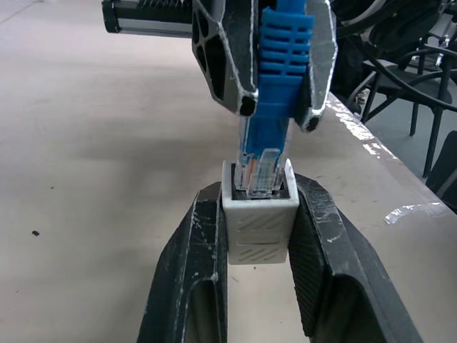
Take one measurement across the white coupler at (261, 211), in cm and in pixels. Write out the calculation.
True size ~ 1.9 cm
Edge pixels: (225, 213), (296, 210)
Apparent size = sqrt((296 - 225)**2 + (213 - 210)**2) = 71 px
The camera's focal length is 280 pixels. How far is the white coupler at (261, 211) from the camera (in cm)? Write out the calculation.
Distance from the camera = focal length * true size / apparent size = 280 * 1.9 / 71 = 7.5 cm
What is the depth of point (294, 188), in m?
0.079
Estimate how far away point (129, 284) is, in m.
0.108
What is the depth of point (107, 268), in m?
0.112
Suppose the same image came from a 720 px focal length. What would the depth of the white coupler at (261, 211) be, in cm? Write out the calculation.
Distance from the camera = focal length * true size / apparent size = 720 * 1.9 / 71 = 19.3 cm
